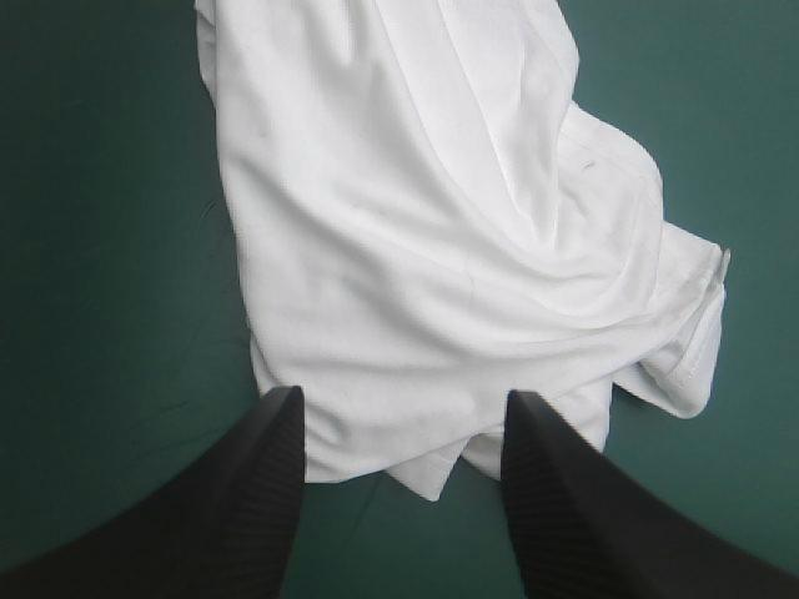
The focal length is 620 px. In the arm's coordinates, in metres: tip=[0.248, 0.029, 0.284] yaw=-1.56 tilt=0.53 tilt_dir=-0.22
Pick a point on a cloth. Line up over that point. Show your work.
Cloth: pixel (456, 242)
Spot straight below the gripper: (346, 391)
Offset right in the image ≈ 0.052 m
Offset up in the image ≈ 0.074 m
Image right, in the arm's axes = (cos(yaw), sin(yaw)) = (cos(-1.56), sin(-1.56)) = (0.011, -1.000)
Image up, in the arm's axes = (-sin(yaw), cos(yaw)) = (1.000, 0.011)
Move = offset right * image right + offset up * image up = 0.052 * (0.011, -1.000) + 0.074 * (1.000, 0.011) = (0.075, -0.051) m
New position = tip + move = (0.248, 0.029) + (0.075, -0.051) = (0.323, -0.022) m
Length of the move = sqrt(0.075^2 + (-0.051)^2) = 0.091 m
Lined up already (within 0.02 m)? 0.091 >= 0.02, so no
